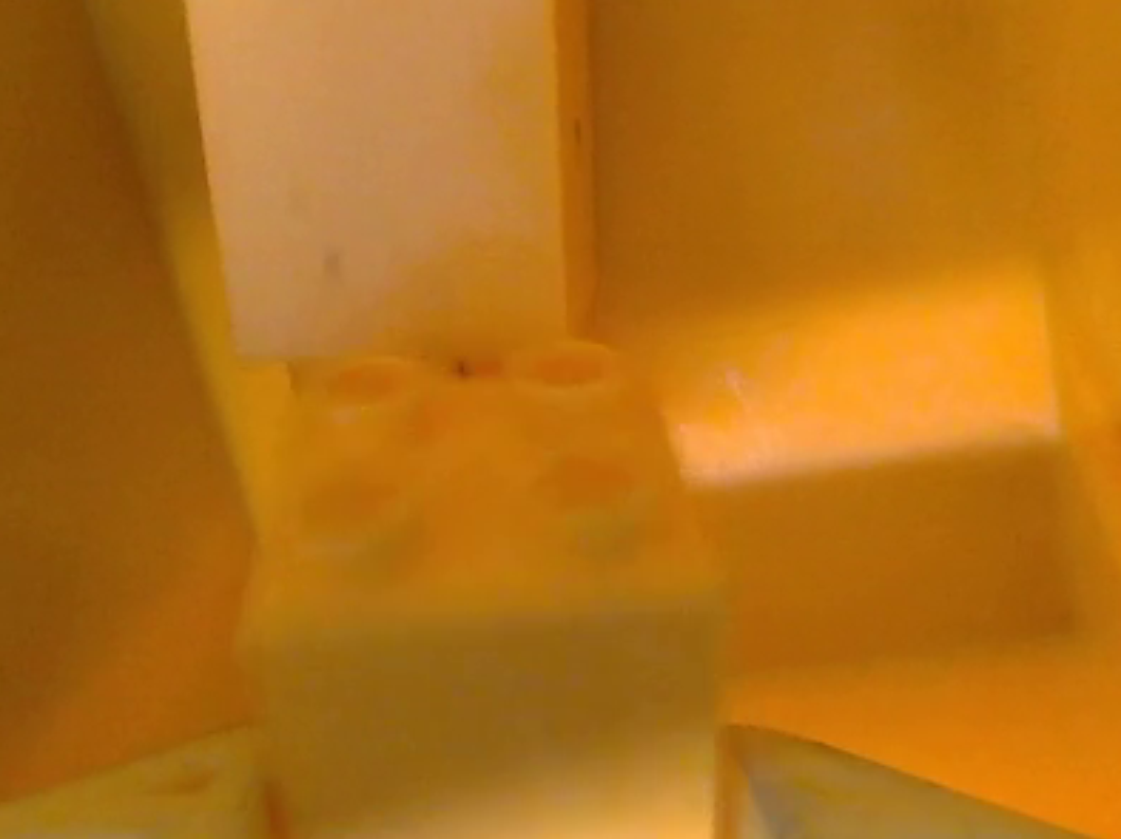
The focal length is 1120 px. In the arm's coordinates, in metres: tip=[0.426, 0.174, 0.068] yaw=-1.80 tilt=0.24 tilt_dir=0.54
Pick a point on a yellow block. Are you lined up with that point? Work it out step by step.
Yellow block: at (485, 635)
Going straight down, the gripper lands at: (508, 777)
Offset right in the image ≈ 0.002 m
Offset up in the image ≈ 0.024 m
Image right, in the arm's axes = (cos(yaw), sin(yaw)) = (cos(-1.80), sin(-1.80)) = (-0.227, -0.974)
Image up, in the arm's axes = (-sin(yaw), cos(yaw)) = (0.974, -0.227)
Move = offset right × image right + offset up × image up = 0.002 × (-0.227, -0.974) + 0.024 × (0.974, -0.227) = (0.023, -0.007) m
Target = tip + move = (0.426, 0.174) + (0.023, -0.007) = (0.449, 0.167) m
Length of the move = √(0.023² + (-0.007)²) = 0.024 m
Lined up (within 0.02 m)? 0.024 ≥ 0.02, so no
